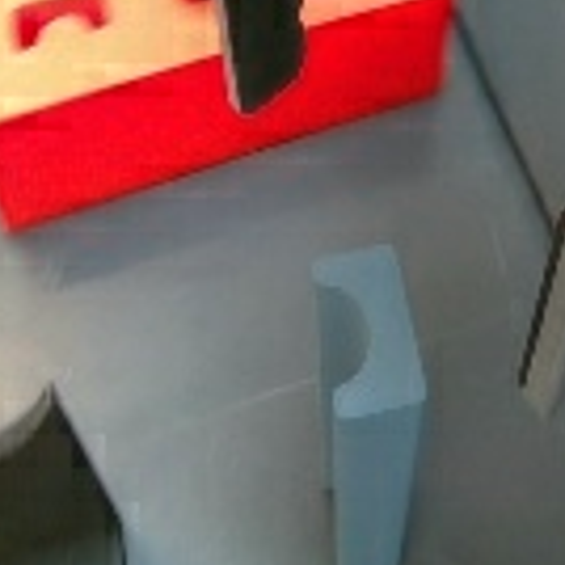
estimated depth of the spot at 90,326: 302 millimeters
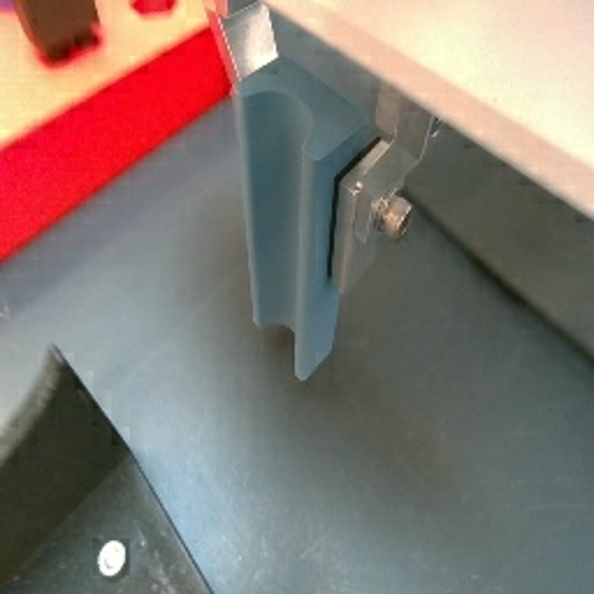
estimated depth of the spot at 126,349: 197 millimeters
